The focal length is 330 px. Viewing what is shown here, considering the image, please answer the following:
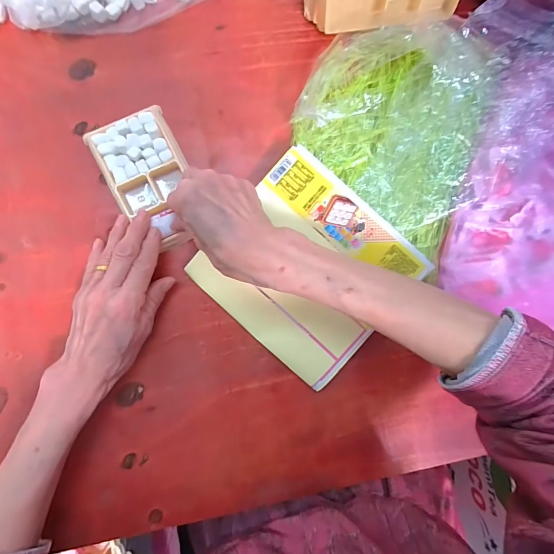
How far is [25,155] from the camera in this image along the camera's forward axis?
32.2 centimetres

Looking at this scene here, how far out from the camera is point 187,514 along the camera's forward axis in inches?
12.31

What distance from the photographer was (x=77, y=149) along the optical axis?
0.325 m

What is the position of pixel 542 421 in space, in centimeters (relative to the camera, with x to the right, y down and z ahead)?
(15.5, 8.4, 19.1)

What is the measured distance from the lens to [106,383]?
0.931ft

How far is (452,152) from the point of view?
11.69 inches

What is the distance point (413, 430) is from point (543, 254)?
21.4cm

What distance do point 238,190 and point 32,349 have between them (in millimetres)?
247

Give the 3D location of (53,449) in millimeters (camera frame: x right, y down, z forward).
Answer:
(-179, 138, 262)

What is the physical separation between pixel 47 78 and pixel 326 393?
0.420 metres

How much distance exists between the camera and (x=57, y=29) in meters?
0.329

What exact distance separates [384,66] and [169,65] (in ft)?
0.733

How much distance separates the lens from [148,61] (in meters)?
0.334

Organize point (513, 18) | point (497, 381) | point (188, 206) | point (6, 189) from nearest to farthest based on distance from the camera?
point (497, 381), point (188, 206), point (513, 18), point (6, 189)

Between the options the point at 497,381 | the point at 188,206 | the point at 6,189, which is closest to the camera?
the point at 497,381

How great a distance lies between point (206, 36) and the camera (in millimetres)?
343

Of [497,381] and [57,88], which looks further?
[57,88]

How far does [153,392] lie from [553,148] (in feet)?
1.487

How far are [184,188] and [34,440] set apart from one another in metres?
0.232

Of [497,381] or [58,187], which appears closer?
[497,381]

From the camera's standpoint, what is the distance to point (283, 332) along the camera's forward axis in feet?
1.047

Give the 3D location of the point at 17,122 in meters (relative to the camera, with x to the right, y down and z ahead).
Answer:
(-0.255, -0.152, 0.322)
